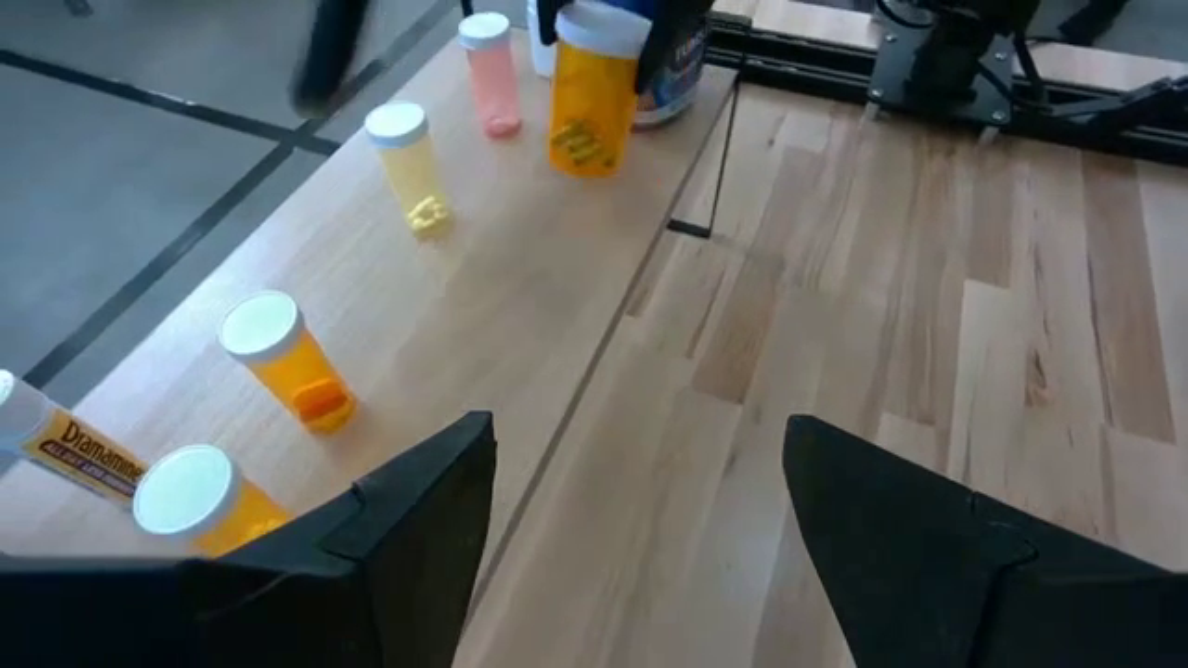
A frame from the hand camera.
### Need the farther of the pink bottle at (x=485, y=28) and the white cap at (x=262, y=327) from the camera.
The pink bottle, it's more distant.

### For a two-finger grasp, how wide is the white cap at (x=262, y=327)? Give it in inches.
It's about 1 inch across.

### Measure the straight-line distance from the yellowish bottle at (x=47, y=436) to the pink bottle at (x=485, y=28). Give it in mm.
They're about 256 millimetres apart.

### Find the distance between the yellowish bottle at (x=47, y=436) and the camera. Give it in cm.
Looks like 19 centimetres.

